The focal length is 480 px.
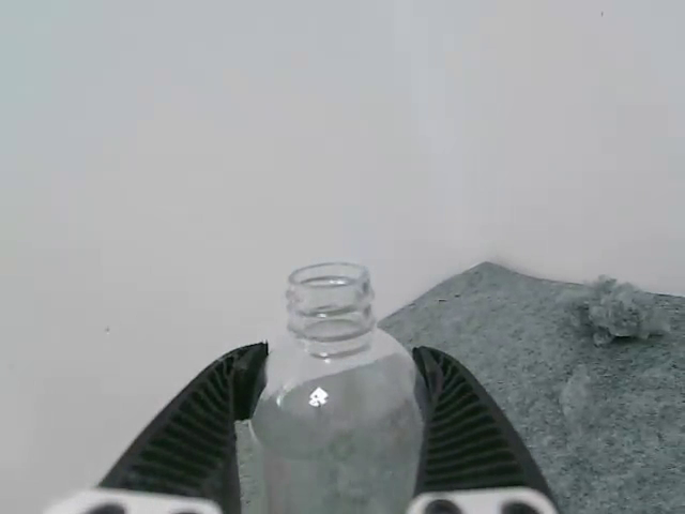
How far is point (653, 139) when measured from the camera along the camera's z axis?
43.0 centimetres

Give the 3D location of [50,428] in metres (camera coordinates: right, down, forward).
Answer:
(-0.267, 0.151, 0.427)

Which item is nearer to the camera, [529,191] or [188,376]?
[188,376]

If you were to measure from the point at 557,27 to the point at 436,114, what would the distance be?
17.9 cm

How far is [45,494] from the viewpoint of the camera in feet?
1.406

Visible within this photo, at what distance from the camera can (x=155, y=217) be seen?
45.9 centimetres

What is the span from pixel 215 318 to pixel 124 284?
0.093 m

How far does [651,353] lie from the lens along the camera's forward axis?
378mm

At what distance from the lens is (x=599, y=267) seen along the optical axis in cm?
51.8

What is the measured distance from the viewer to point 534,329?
0.468 m

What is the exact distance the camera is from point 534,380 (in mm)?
394

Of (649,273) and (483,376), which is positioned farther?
(649,273)

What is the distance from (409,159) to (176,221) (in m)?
0.293

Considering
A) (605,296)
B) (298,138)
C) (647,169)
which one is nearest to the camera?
(605,296)

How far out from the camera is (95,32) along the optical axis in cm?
42.1

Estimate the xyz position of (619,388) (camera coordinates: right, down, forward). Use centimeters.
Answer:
(19.4, 9.5, 35.3)

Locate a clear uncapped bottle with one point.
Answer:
(329,312)

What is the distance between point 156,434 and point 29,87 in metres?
0.426
